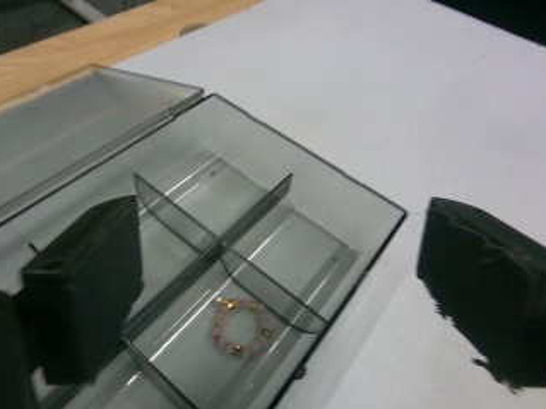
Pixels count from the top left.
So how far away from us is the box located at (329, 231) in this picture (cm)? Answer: about 21.6 centimetres
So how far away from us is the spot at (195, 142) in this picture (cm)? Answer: about 23.0 centimetres
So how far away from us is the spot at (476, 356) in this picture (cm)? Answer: about 18.8 centimetres
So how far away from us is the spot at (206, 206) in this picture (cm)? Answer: about 21.2 centimetres
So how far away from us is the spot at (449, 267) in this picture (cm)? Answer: about 8.6 centimetres
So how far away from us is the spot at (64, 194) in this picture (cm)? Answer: about 18.3 centimetres
